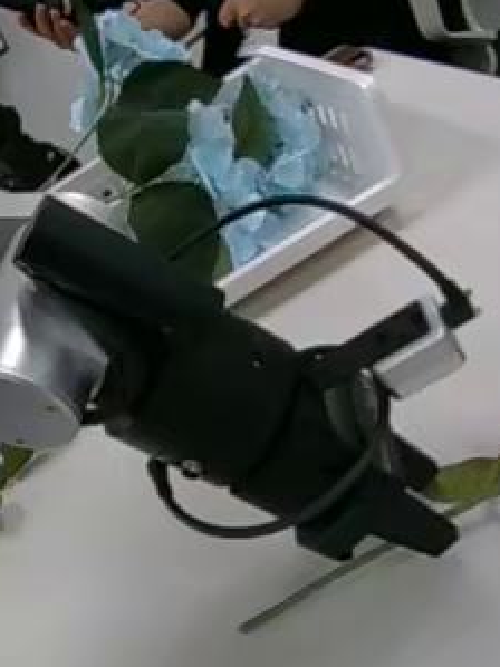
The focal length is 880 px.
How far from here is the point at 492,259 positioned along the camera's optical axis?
0.709 meters

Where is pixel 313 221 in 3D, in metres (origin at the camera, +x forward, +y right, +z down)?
(0.863, 0.059, -0.106)

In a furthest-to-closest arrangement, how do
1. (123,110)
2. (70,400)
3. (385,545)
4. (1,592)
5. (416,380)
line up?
(123,110)
(1,592)
(385,545)
(416,380)
(70,400)

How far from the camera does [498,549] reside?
492 millimetres

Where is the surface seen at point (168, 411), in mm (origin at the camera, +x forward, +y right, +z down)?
(420, -39, 38)

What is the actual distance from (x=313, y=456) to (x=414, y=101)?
66.1 centimetres

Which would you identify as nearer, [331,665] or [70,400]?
[70,400]

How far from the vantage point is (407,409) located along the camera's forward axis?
0.613 m

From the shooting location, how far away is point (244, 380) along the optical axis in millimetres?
430

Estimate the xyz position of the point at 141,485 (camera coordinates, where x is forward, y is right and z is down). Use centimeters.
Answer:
(66.6, -8.4, 11.7)

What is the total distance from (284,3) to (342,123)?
0.467 m

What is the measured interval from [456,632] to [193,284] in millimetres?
230

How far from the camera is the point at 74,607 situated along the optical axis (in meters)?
0.591

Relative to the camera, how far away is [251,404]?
431 millimetres

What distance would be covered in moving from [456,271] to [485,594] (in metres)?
0.311

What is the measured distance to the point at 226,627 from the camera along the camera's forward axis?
525mm

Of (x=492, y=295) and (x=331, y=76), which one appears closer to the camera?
(x=492, y=295)

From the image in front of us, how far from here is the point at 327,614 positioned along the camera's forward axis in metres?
0.503

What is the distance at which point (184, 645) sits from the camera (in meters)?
0.526

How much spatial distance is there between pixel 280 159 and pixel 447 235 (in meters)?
0.185

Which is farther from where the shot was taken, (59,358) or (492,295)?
(492,295)

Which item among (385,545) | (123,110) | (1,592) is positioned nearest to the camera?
(385,545)

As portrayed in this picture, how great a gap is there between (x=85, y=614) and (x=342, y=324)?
0.307 metres
